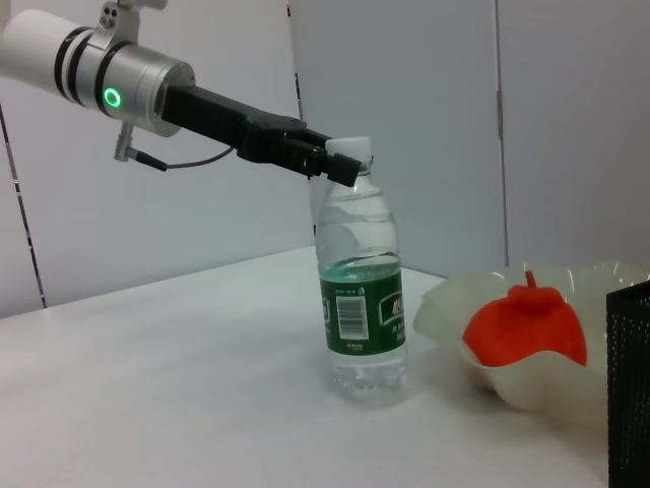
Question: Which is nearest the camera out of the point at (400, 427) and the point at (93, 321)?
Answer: The point at (400, 427).

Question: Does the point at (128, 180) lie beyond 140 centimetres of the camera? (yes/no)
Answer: No.

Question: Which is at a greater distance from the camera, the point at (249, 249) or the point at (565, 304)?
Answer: The point at (249, 249).

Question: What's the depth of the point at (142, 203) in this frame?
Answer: 85.2 centimetres.

